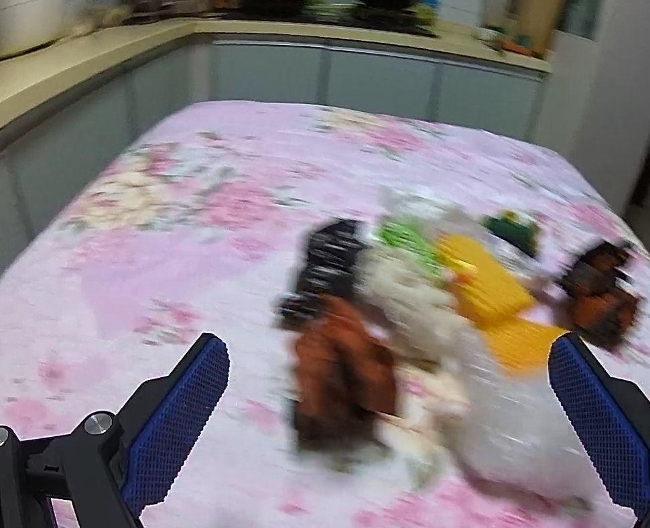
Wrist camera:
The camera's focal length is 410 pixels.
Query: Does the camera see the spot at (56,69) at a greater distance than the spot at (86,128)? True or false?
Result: false
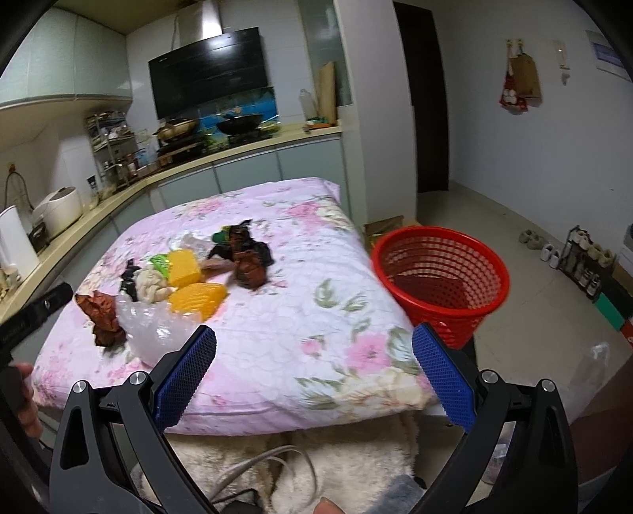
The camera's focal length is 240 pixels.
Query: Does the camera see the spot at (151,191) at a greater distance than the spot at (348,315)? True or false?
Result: true
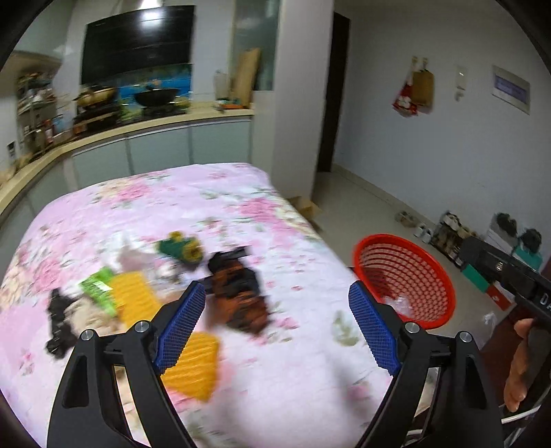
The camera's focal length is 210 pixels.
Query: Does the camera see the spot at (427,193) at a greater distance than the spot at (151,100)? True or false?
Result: true
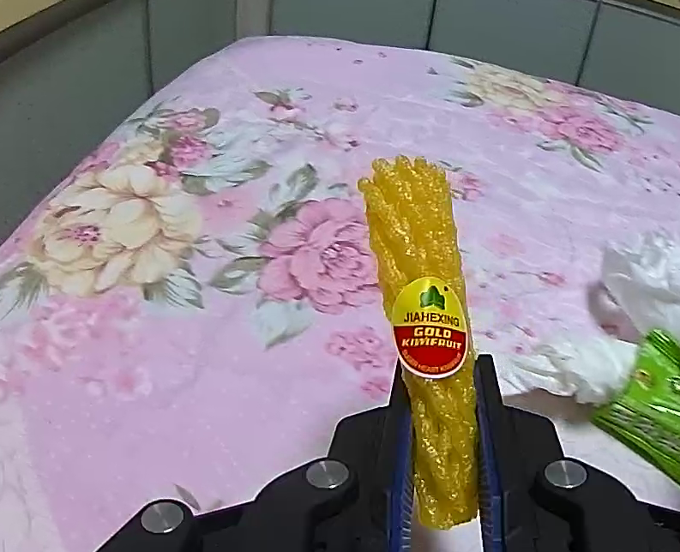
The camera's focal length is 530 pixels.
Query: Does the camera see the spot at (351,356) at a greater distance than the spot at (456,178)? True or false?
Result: false
